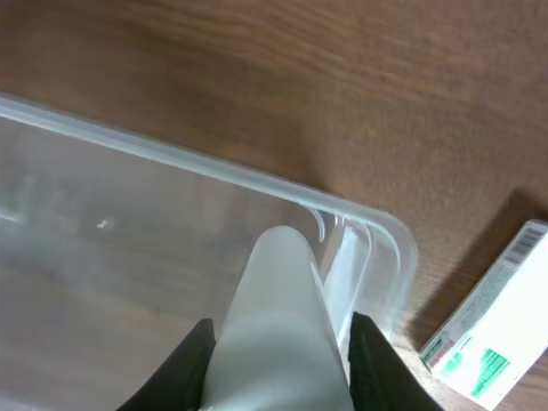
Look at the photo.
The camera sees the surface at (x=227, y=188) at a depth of 24.5 cm.
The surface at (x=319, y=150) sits 24.2 cm from the camera.
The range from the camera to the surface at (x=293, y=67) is 23.3 cm.
